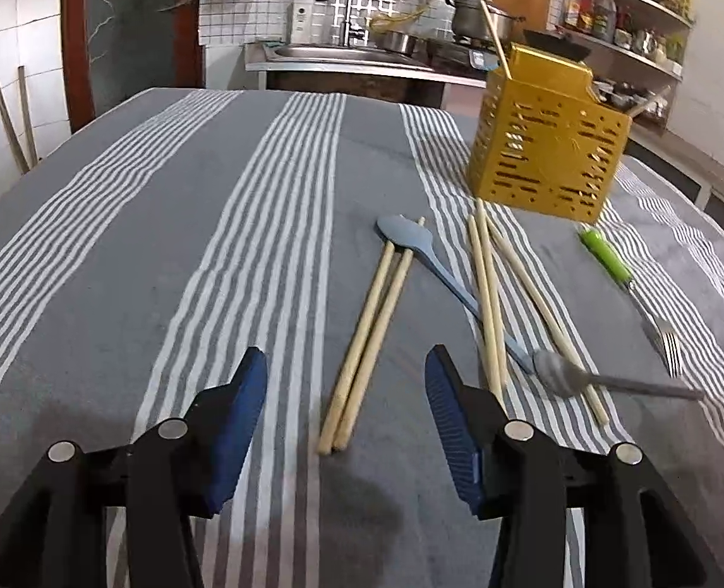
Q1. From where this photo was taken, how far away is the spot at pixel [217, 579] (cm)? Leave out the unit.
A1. 11

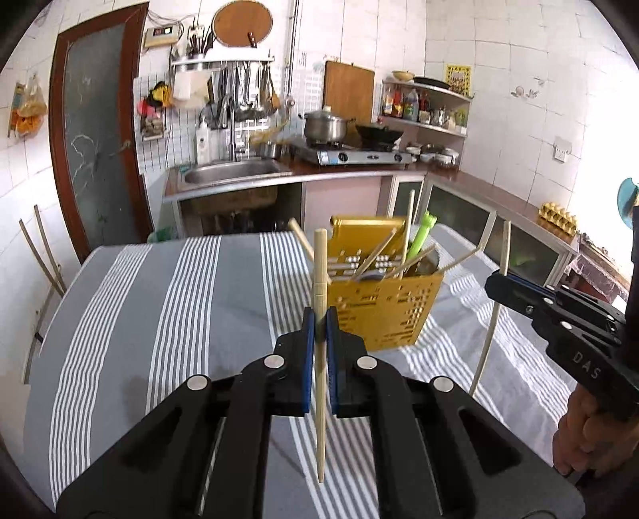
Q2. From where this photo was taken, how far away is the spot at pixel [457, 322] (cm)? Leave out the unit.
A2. 36

